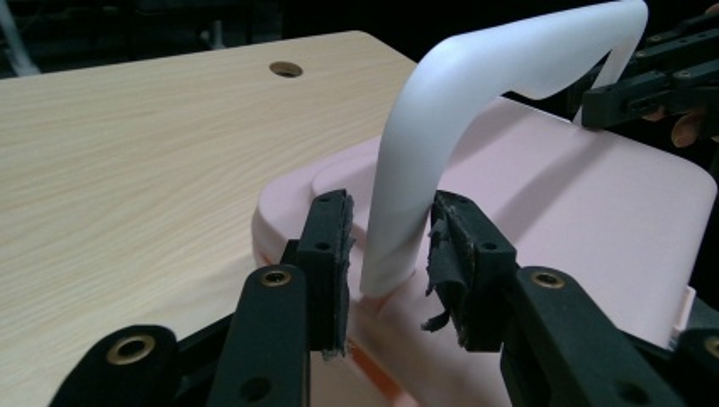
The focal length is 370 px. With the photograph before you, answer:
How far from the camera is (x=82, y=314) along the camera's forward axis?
24.8cm

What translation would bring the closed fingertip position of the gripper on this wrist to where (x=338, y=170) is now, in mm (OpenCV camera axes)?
(-20, -24, 66)

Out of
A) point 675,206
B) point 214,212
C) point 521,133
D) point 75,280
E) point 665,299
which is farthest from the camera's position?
point 214,212

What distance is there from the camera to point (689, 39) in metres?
0.220

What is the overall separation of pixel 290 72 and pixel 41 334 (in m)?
0.438

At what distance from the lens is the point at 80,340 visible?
9.33 inches

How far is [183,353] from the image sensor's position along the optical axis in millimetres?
62

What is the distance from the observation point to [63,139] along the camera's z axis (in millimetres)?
351

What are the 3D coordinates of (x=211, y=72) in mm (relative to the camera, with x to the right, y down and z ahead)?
(-201, -179, 498)

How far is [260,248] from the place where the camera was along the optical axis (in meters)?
0.164

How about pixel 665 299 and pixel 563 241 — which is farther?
pixel 563 241

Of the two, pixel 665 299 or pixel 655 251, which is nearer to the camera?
pixel 665 299

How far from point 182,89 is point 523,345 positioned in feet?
1.607

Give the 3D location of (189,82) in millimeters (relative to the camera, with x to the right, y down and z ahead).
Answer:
(-218, -155, 468)

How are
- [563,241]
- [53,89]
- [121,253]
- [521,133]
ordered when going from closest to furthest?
[563,241] → [521,133] → [121,253] → [53,89]

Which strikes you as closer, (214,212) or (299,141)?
(214,212)

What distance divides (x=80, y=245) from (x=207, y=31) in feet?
5.886

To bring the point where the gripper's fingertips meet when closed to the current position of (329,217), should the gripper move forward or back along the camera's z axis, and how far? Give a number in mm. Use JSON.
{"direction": "back", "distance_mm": 22}

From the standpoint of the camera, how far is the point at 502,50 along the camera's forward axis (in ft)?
0.293

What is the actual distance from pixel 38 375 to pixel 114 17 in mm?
1949

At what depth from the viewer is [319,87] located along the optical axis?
536mm

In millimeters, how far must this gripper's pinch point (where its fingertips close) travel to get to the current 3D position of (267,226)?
62

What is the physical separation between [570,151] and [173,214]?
30.6 centimetres

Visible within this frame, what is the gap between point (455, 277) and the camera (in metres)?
0.079

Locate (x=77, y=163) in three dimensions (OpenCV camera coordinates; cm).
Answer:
(-26.0, -3.7, 33.6)

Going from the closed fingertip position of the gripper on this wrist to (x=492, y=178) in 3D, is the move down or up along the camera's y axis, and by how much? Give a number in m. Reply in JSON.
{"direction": "up", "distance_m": 0.020}

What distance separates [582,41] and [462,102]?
0.230ft
